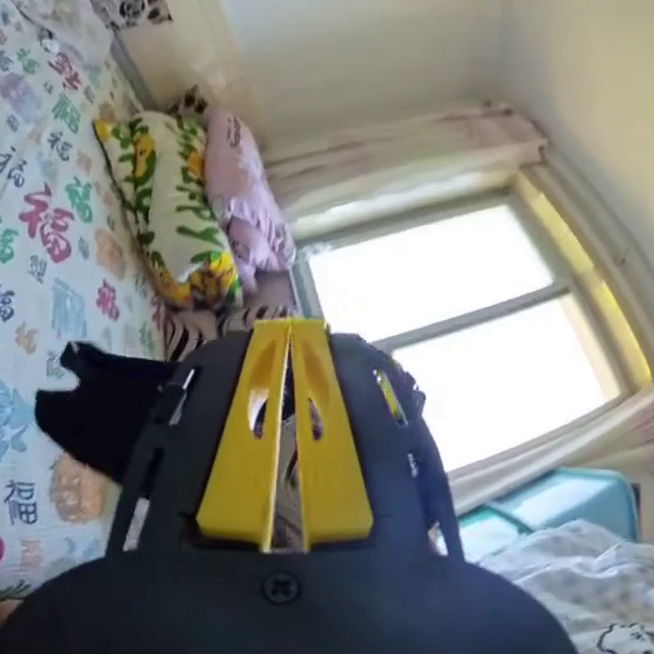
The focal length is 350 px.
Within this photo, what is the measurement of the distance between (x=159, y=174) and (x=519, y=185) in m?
2.180

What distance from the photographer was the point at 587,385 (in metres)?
1.688

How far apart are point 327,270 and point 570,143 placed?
5.793 ft

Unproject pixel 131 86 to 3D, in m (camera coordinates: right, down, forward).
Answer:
(-1.070, -1.351, 1.493)

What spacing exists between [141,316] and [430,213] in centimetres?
181.4

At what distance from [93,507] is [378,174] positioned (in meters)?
2.010

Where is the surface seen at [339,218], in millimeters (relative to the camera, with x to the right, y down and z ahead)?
(82, -650, 2051)

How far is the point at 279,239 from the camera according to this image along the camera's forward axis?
1615mm

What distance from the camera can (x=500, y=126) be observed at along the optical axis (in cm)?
199.4

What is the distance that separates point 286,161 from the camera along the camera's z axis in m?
2.059

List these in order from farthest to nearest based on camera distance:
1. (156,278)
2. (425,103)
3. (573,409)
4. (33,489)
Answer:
1. (425,103)
2. (573,409)
3. (156,278)
4. (33,489)

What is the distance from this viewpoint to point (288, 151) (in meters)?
2.083

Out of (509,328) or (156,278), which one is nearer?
(156,278)

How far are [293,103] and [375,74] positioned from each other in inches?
24.41

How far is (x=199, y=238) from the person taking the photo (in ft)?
4.066

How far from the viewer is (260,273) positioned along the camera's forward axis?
1.761 metres

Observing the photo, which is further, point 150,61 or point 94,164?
point 150,61

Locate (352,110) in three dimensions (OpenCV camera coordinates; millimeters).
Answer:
(211, -1574, 2287)

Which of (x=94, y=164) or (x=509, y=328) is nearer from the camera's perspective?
(x=94, y=164)

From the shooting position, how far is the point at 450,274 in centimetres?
201.4

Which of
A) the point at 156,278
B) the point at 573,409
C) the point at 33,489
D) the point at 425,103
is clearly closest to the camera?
the point at 33,489

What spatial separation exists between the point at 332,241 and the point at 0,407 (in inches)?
74.65

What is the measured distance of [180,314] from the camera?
1.404 meters
